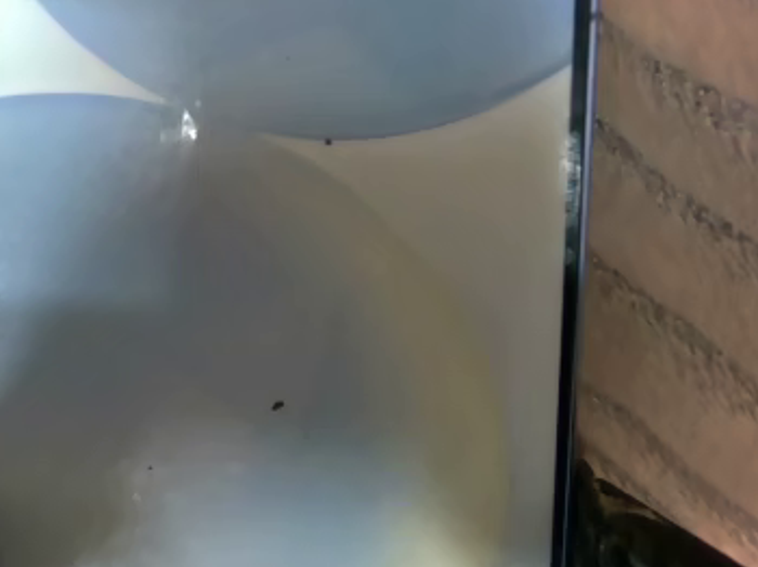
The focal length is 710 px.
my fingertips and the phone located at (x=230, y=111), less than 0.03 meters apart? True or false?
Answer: False.
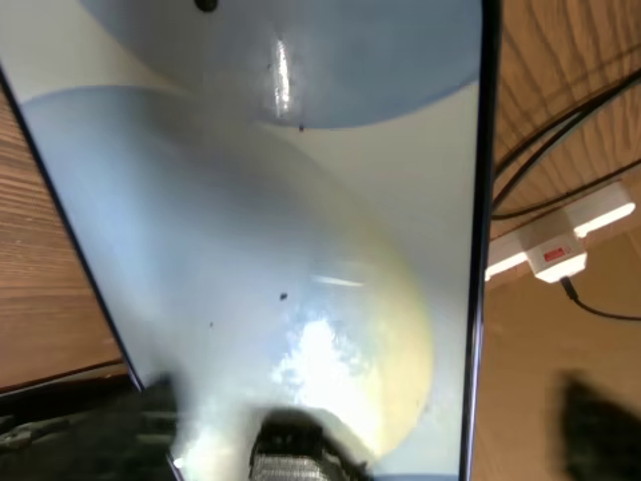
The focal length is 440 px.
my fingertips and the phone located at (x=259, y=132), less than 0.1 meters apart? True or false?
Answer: True.
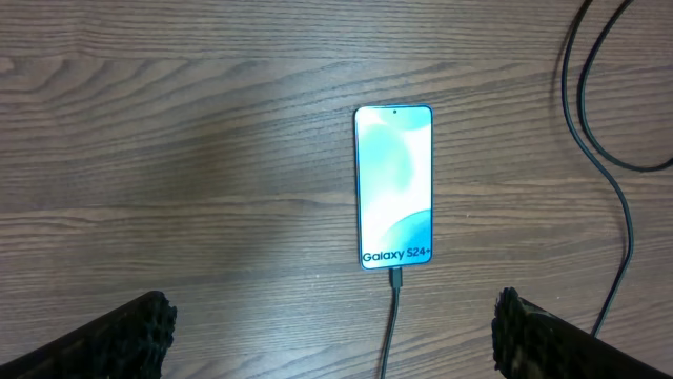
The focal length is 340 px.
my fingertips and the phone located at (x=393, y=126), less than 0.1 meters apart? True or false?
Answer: False.
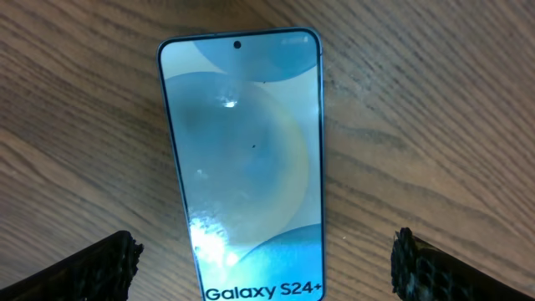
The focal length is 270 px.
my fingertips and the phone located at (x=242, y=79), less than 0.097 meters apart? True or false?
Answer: True.
